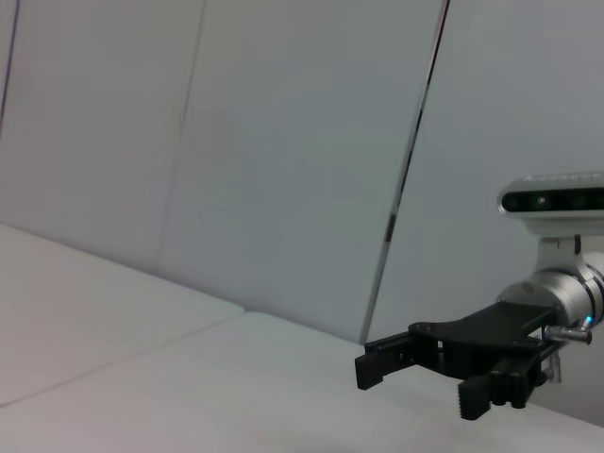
nearer item, the surface at x=286, y=59 vs the surface at x=64, y=188: The surface at x=286, y=59.
nearer item, the surface at x=144, y=131 vs the surface at x=589, y=29: The surface at x=589, y=29.
nearer item, the surface at x=511, y=63 vs the surface at x=24, y=191: The surface at x=511, y=63.
distance camera to the surface at x=107, y=240: 102.5 cm.
estimated 3D distance, the surface at x=64, y=188 to the surface at x=144, y=131: 19.7 cm.
the surface at x=24, y=191–the surface at x=589, y=29 distance: 96.4 cm.
